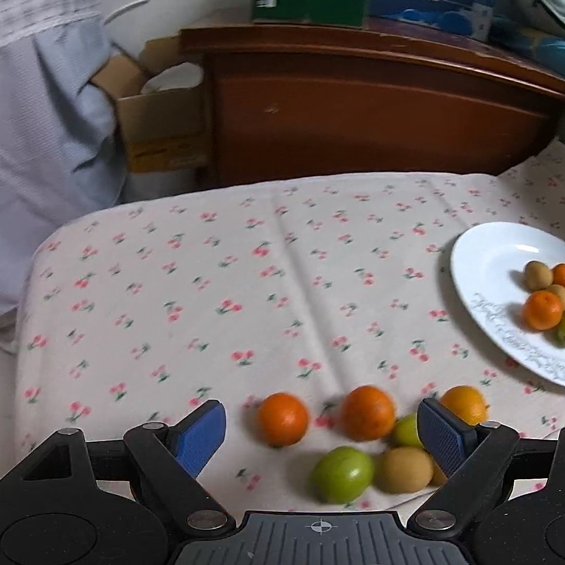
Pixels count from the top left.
the orange at (x=369, y=416) width: 3.1 cm
closer to viewer the cherry-print cloth at (x=314, y=289) vs the orange at (x=369, y=416): The orange
the cherry-print cloth at (x=314, y=289) / the white plate at (x=491, y=254) distance: 17.9 cm
